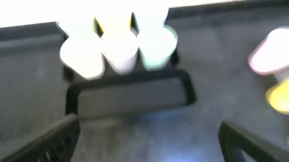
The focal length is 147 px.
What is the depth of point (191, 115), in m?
0.327
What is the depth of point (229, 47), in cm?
40.7
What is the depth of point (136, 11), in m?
0.337
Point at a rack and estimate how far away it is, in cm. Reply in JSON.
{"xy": [131, 91], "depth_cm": 34.6}
